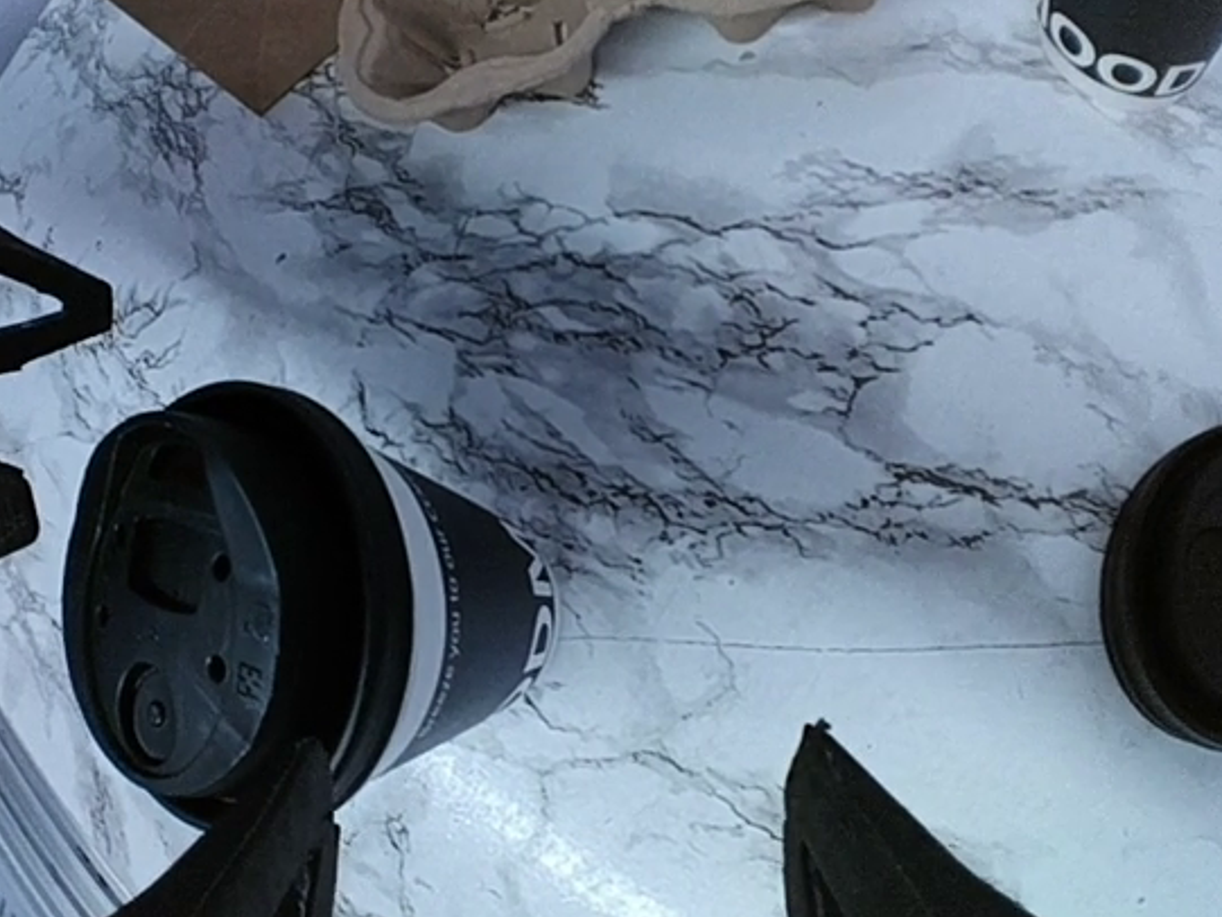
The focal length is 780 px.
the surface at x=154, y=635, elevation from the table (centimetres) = 13
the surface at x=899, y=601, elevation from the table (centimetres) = 0
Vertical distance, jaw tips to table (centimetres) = 13
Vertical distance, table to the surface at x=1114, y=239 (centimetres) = 0
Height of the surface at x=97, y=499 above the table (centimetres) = 13
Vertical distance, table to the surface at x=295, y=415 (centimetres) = 12
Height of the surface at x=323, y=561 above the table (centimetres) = 12
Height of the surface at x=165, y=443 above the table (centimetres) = 13
